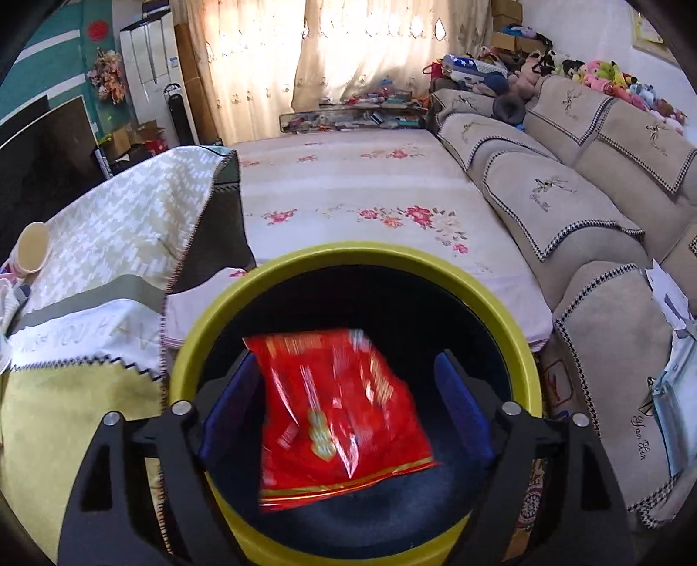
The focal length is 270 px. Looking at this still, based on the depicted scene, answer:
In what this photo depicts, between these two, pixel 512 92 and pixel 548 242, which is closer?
pixel 548 242

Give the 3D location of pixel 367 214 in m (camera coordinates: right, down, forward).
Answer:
(0.085, -0.291, 1.079)

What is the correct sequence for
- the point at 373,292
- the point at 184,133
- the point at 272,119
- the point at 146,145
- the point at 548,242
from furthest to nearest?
the point at 272,119 → the point at 184,133 → the point at 146,145 → the point at 548,242 → the point at 373,292

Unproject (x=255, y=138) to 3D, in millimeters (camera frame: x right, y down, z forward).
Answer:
(-927, -1491, 2322)

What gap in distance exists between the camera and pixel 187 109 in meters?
1.609

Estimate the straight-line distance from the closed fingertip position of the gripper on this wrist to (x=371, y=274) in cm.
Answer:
9.7

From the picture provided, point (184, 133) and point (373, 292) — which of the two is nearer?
point (373, 292)

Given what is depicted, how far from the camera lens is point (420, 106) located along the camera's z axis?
1920 millimetres

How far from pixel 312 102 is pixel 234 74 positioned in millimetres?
856

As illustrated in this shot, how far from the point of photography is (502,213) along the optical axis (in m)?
0.941

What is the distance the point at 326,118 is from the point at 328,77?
0.506 metres

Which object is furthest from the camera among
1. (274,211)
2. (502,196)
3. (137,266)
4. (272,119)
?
(272,119)

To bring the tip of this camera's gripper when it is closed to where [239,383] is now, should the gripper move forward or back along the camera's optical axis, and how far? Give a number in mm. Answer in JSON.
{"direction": "back", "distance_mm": 41}

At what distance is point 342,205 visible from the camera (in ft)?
3.726

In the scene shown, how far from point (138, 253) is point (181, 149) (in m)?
0.219

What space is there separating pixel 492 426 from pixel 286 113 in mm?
2796

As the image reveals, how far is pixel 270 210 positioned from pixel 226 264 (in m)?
0.792

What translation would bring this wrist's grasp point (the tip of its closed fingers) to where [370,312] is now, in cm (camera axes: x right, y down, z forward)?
(2.0, -1.2, 10.3)

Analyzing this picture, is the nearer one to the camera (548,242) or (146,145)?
(548,242)

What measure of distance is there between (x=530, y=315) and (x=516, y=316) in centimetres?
5.3

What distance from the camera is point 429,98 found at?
1922mm

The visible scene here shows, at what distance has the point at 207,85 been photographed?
1834mm

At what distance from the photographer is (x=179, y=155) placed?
0.278m

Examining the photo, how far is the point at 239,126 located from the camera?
221.9 cm

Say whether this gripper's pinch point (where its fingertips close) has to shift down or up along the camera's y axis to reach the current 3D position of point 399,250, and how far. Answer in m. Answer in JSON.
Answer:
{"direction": "up", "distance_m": 0.063}

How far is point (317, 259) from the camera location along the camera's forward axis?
0.684ft

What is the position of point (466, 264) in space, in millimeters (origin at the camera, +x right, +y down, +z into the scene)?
(408, -71, 847)
